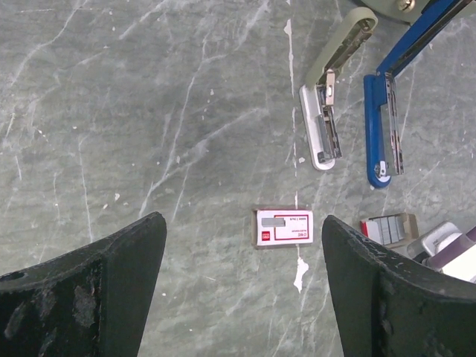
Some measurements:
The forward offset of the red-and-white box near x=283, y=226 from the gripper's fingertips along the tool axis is 10.0 centimeters.
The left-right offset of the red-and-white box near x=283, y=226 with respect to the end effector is 3.5 centimeters right.
